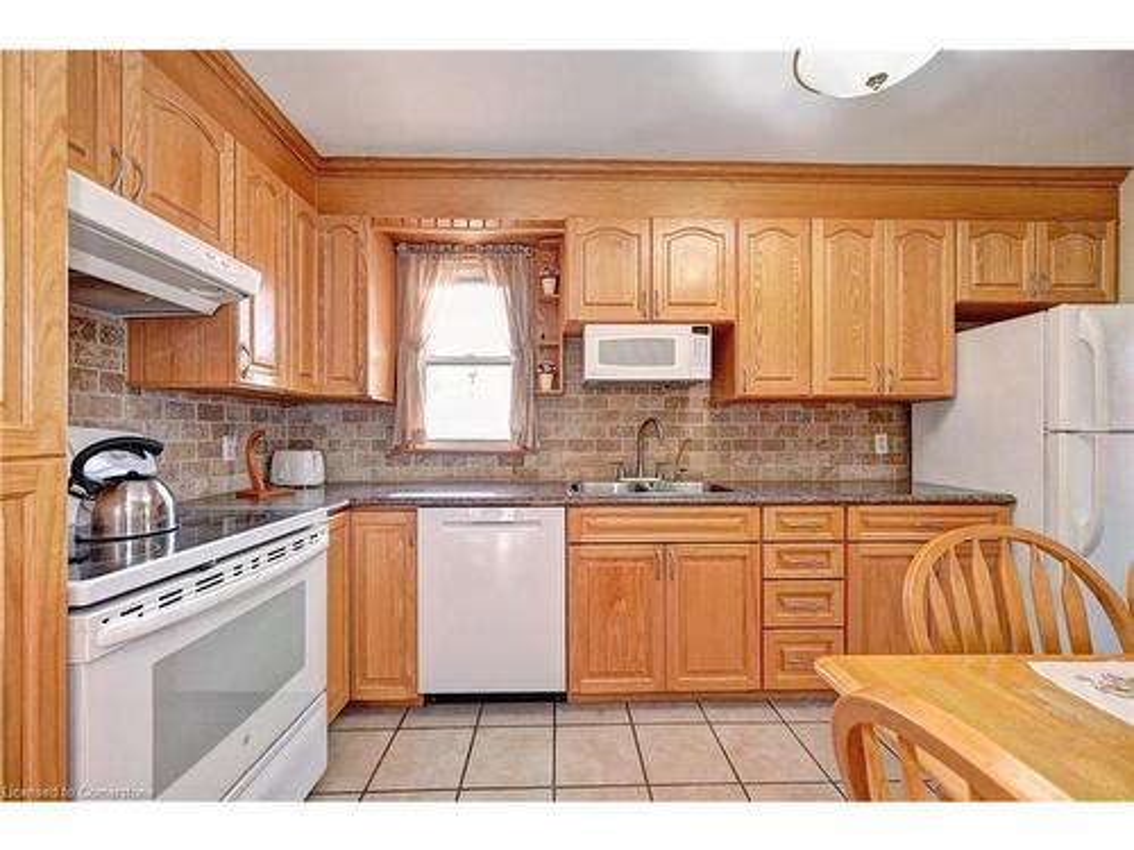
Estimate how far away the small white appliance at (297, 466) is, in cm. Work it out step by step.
Opposite edges: (269, 469), (325, 469)
Physical size: about 26.5 cm
Apparent size = 325 - 269 = 56 px
Focal length: about 570 px
Distance = focal length * physical size / apparent size = 570 * 26.5 / 56 = 269.7 cm
